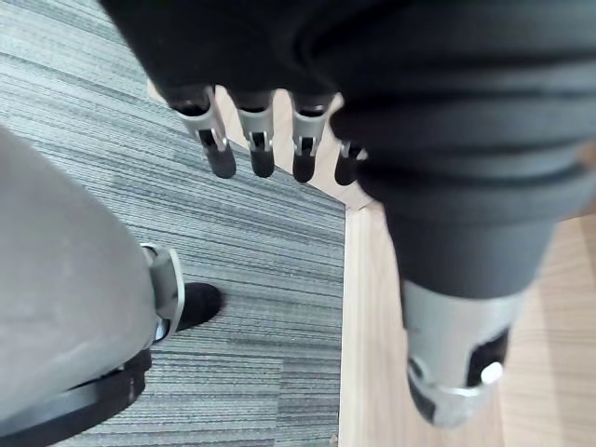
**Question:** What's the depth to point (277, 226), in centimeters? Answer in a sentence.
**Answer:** Point (277, 226) appears at a camera distance of 54.8 centimeters.

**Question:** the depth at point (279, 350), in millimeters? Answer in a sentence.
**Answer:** Seen from the camera, point (279, 350) lies at a depth of 484 millimeters.

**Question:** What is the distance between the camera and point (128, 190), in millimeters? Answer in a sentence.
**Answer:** The camera is separated from point (128, 190) by 454 millimeters.

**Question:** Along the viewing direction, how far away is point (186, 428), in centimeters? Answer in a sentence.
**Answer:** From where the picture was taken, point (186, 428) is about 40.1 centimeters away.

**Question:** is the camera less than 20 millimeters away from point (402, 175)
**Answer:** no

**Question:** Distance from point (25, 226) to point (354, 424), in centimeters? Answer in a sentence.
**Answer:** The real-world distance between point (354, 424) and point (25, 226) is approximately 53.6 centimeters.

